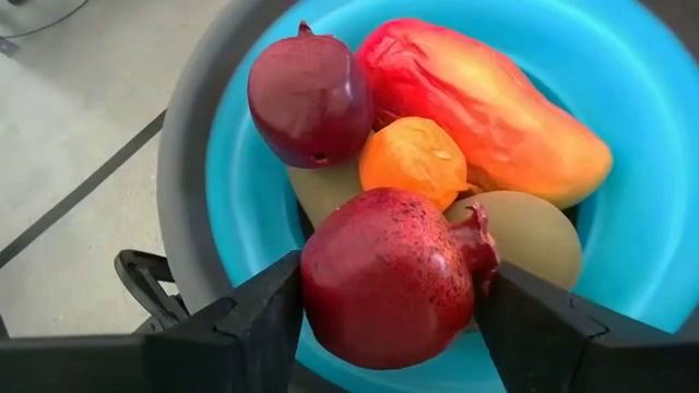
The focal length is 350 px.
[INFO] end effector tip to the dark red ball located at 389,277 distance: 1 inch.
